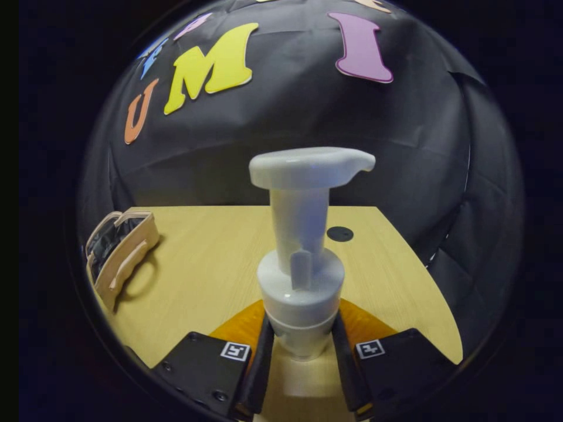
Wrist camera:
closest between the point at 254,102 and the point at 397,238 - the point at 397,238
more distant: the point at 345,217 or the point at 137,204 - the point at 137,204
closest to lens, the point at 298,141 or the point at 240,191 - the point at 298,141
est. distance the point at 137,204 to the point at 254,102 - 26.8 in
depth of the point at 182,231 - 17.3 in
